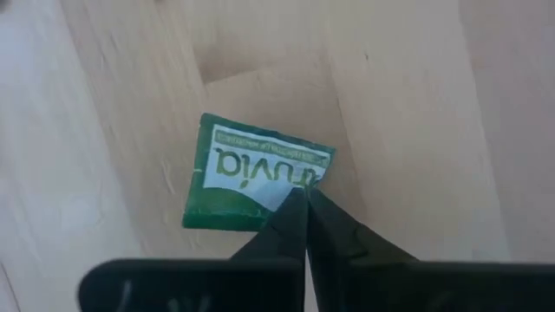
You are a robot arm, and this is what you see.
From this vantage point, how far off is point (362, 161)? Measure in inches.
3.5
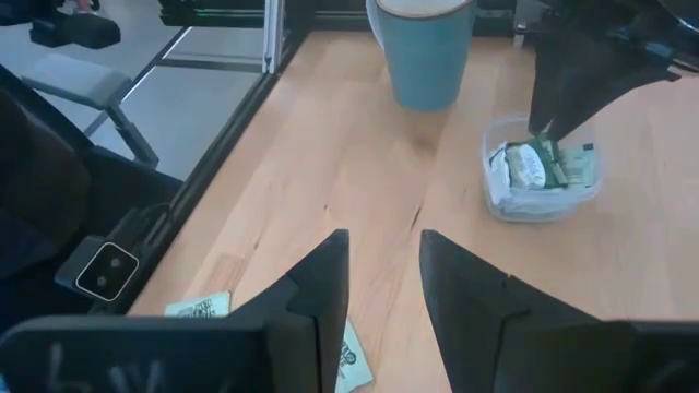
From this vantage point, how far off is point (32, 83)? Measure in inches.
31.1
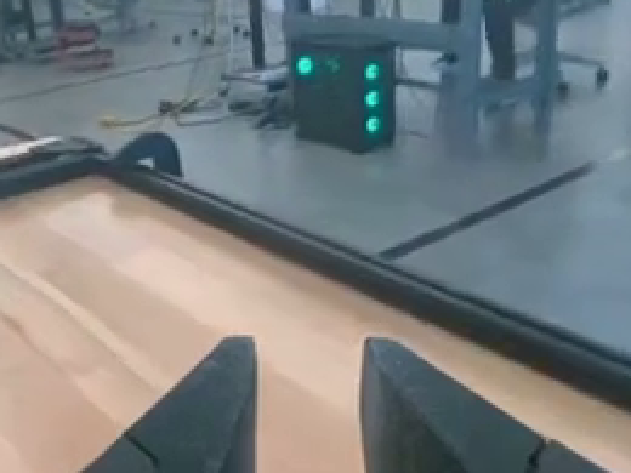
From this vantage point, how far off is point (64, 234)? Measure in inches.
26.0
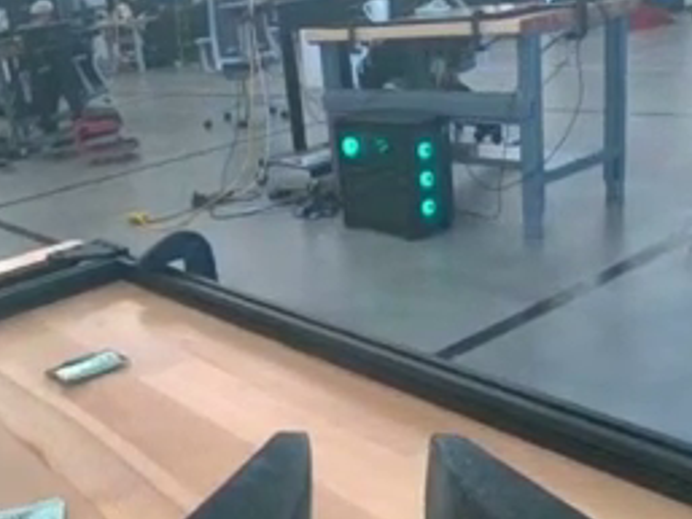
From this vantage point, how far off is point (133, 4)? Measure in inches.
185.5
